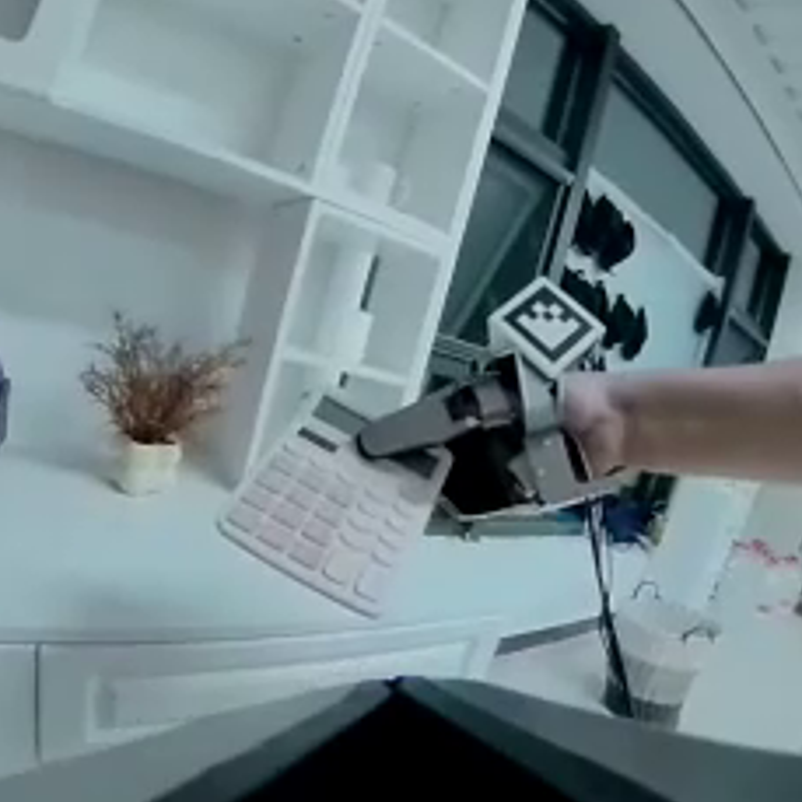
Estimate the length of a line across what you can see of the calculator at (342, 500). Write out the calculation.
Real size ≈ 11.1 cm
Edge pixels: (267, 459), (414, 540)
Size in the image = sqrt((414 - 267)^2 + (540 - 459)^2) = 168 px
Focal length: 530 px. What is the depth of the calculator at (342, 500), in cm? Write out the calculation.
Distance = focal length * real size / size in the image = 530 * 11.1 / 168 = 35.0 cm
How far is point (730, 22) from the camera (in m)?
1.61
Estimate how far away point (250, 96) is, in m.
0.89
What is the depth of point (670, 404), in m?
0.35
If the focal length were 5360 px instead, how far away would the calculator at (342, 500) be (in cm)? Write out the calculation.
Distance = focal length * real size / size in the image = 5360 * 11.1 / 168 = 354.1 cm
